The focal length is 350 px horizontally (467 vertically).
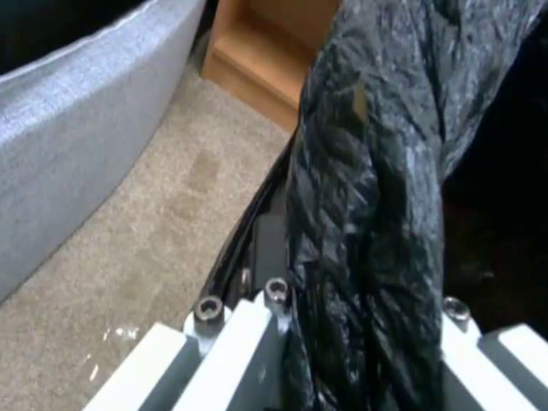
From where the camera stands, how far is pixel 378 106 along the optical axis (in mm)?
87

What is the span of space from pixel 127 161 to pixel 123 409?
508 millimetres

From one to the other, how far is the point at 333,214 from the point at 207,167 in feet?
1.89

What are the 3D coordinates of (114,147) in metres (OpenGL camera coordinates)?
(-0.212, 0.058, -0.463)

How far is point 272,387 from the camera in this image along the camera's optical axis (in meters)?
0.09

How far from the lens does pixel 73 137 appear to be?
1.196 ft

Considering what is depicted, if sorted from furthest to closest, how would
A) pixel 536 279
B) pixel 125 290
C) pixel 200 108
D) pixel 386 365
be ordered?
1. pixel 200 108
2. pixel 125 290
3. pixel 536 279
4. pixel 386 365

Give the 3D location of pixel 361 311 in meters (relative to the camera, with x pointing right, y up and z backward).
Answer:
(0.020, -0.018, -0.078)

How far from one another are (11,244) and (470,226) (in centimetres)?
40.6

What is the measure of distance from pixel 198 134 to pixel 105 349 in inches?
14.58

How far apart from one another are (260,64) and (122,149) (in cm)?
41.9

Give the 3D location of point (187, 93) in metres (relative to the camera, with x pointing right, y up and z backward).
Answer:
(-0.183, 0.179, -0.742)

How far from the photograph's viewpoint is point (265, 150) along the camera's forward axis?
752mm

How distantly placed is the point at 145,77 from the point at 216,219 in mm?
201

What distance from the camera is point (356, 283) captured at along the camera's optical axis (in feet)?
0.26

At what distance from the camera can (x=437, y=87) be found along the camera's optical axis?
0.09 meters

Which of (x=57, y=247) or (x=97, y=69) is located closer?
(x=97, y=69)

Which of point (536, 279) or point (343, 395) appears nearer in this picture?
point (343, 395)

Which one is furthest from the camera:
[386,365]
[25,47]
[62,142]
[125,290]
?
[125,290]

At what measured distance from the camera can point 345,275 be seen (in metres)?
0.08

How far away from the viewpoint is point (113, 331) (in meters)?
0.41

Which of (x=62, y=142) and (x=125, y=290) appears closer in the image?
(x=62, y=142)

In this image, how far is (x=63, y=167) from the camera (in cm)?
37.1
